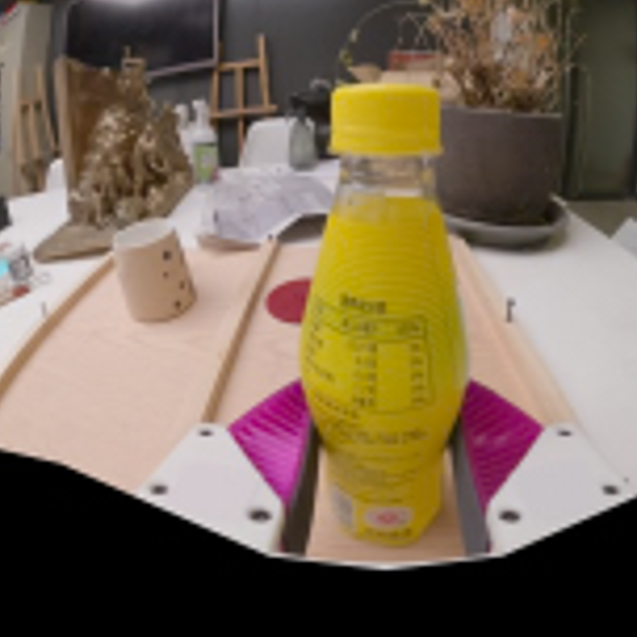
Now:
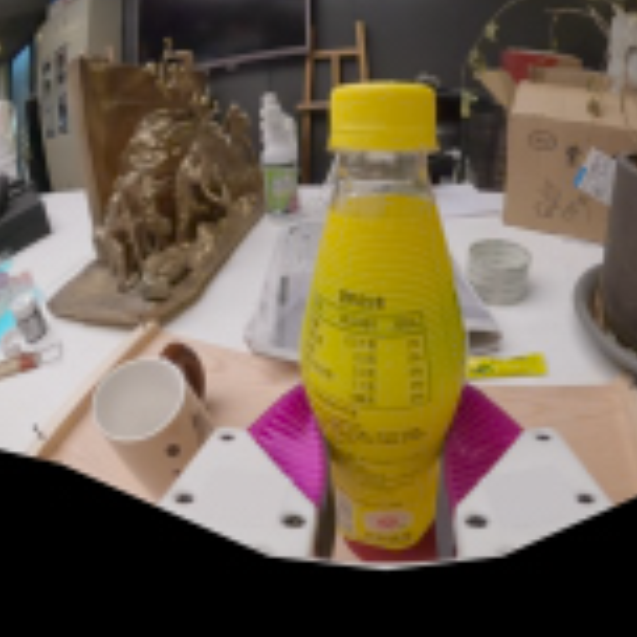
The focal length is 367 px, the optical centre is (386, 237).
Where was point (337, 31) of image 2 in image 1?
[241, 44]
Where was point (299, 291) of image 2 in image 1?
[228, 217]
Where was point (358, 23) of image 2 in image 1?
[260, 36]
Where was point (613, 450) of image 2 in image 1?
hidden
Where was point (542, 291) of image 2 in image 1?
hidden
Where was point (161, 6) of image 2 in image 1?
[85, 25]
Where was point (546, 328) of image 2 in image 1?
hidden
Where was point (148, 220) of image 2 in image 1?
[118, 176]
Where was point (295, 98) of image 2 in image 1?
hidden
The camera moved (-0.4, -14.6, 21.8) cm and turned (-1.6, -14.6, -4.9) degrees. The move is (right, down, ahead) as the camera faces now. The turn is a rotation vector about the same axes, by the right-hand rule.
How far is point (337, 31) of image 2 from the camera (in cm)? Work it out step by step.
Same point in image 1: (241, 44)
Lens distortion: too large to triangulate
Estimated depth ≈ 210.3 cm
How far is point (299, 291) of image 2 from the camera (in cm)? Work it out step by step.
Same point in image 1: (228, 217)
Lens distortion: too large to triangulate
Estimated depth ≈ 47.5 cm
